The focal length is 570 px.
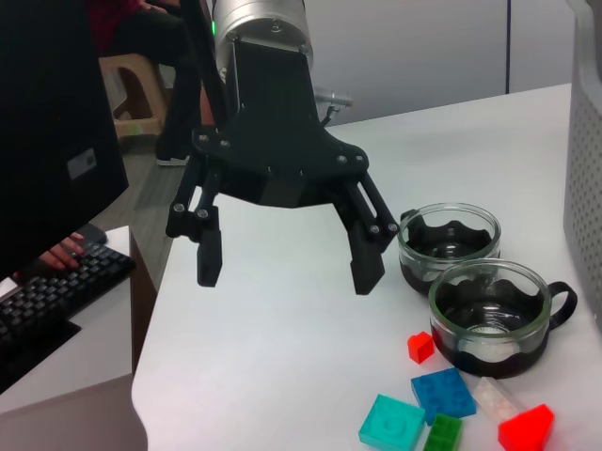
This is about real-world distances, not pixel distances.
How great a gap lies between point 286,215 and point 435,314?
243 millimetres

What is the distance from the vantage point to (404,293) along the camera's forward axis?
45.3 centimetres

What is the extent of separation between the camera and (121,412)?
28.96 inches

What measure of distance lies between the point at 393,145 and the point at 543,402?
36.9 centimetres

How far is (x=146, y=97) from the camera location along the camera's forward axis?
251.6 centimetres

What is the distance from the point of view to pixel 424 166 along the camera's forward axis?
0.604 m

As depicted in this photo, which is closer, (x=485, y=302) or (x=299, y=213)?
(x=485, y=302)

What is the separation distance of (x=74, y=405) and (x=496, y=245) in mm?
557

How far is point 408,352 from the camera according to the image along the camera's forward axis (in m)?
0.402

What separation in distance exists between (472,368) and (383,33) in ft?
1.780

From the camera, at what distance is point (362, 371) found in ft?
1.304

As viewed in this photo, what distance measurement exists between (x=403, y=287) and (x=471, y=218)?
3.01 inches

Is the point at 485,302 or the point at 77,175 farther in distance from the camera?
the point at 77,175

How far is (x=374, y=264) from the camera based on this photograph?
0.296 meters

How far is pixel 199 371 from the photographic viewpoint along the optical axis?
1.401 feet

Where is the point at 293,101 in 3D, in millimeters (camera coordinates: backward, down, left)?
(-318, -71, 7)

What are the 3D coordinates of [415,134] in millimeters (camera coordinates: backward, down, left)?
(-667, -111, -127)

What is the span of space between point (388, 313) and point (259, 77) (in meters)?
0.211

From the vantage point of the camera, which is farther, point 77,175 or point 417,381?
point 77,175

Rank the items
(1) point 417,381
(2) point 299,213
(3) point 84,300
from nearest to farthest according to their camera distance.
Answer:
1. (1) point 417,381
2. (2) point 299,213
3. (3) point 84,300

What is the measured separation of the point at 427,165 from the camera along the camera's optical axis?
605 mm

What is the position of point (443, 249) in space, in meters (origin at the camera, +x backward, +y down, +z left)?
(-0.463, 0.016, -0.111)

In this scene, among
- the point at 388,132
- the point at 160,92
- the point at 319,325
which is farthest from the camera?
the point at 160,92
